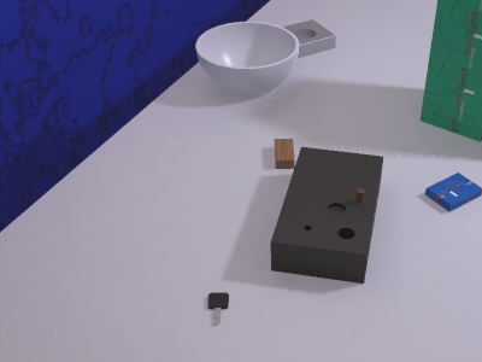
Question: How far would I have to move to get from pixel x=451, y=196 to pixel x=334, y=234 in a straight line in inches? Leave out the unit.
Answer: 7

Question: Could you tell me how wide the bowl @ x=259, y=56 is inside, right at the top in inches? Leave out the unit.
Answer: 6

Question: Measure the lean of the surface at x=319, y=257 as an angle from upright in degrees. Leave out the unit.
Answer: 0

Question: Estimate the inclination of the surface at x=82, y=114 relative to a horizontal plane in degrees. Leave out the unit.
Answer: 90

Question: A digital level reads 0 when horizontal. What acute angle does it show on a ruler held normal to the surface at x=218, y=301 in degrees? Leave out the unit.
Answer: 90

